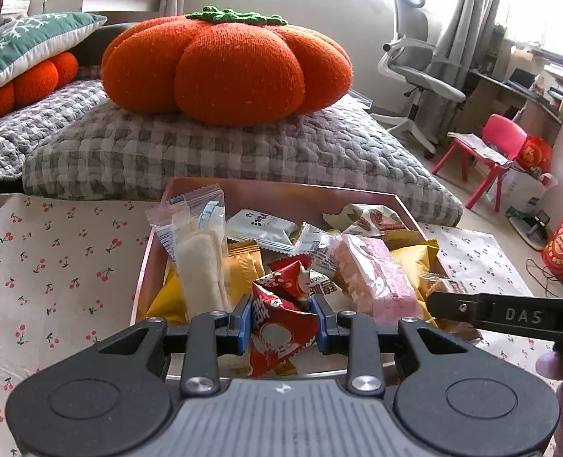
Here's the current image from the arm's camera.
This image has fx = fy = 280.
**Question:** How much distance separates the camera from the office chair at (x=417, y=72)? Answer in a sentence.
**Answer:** Along the camera's viewing axis, the office chair at (x=417, y=72) is 135.3 centimetres out.

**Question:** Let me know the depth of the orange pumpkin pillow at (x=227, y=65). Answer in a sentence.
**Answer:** As far as I can tell, the orange pumpkin pillow at (x=227, y=65) is 24.3 centimetres from the camera.

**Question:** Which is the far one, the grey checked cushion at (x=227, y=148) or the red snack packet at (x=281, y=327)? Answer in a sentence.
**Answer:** Measured from the camera, the farther of the grey checked cushion at (x=227, y=148) and the red snack packet at (x=281, y=327) is the grey checked cushion.

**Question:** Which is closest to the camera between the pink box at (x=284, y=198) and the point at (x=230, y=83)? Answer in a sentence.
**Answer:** Looking at the pink box at (x=284, y=198) and the point at (x=230, y=83), the camera sits closer to the point at (x=230, y=83).

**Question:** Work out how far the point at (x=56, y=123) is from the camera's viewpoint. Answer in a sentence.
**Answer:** Seen from the camera, the point at (x=56, y=123) lies at a depth of 34.5 centimetres.

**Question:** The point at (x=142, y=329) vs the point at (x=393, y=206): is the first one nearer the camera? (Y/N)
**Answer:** Y

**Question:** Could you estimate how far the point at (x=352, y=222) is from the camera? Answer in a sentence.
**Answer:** Along the camera's viewing axis, the point at (x=352, y=222) is 27.9 centimetres out.

